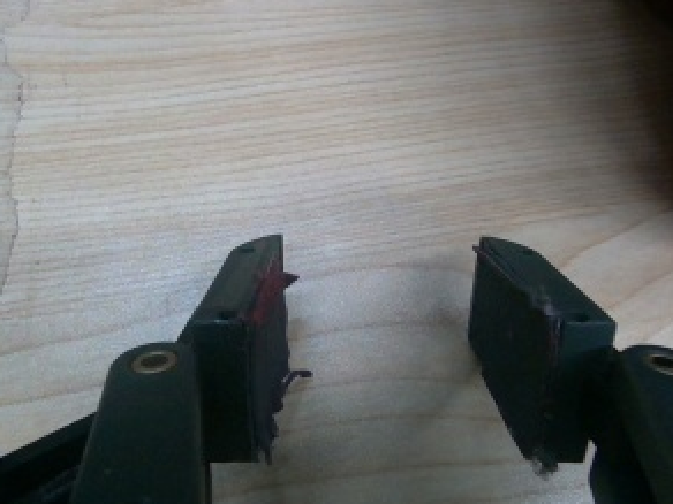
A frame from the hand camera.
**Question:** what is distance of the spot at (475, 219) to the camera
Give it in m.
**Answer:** About 0.124 m

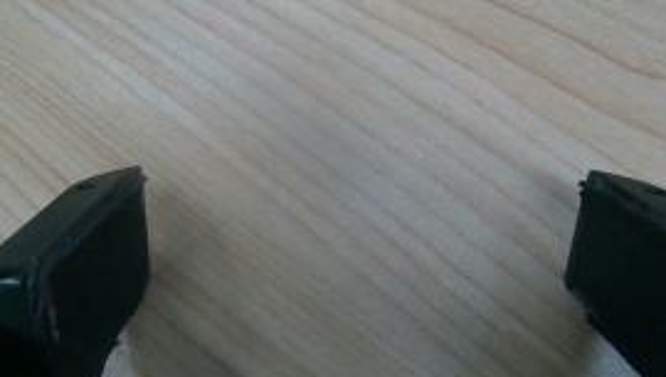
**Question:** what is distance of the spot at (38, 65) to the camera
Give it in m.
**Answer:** About 0.134 m

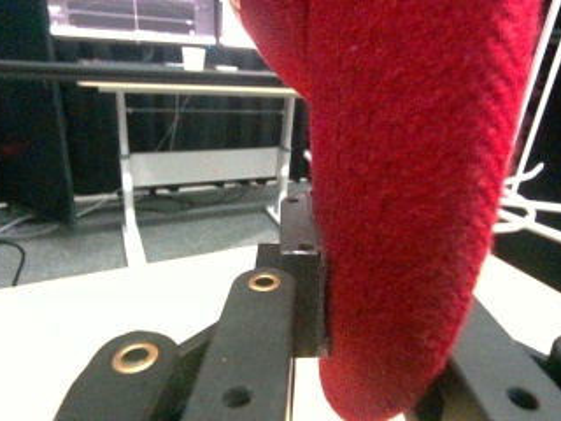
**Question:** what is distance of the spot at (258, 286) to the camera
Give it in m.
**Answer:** About 0.076 m

